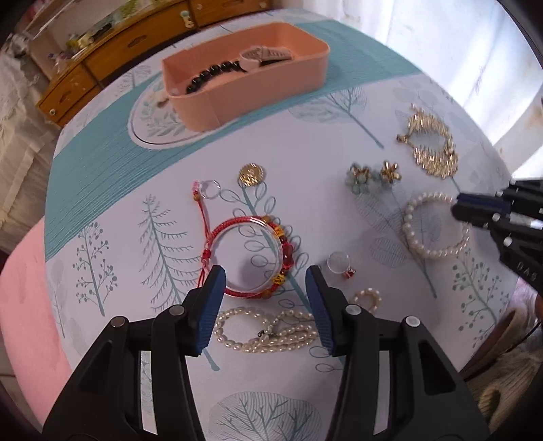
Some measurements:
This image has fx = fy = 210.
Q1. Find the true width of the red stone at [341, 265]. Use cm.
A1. Close to 1.6 cm.

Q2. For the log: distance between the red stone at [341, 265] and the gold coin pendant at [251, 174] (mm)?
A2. 99 mm

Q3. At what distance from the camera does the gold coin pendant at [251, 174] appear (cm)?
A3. About 16.7 cm from the camera.

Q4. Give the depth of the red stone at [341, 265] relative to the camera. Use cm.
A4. 13.9 cm from the camera.

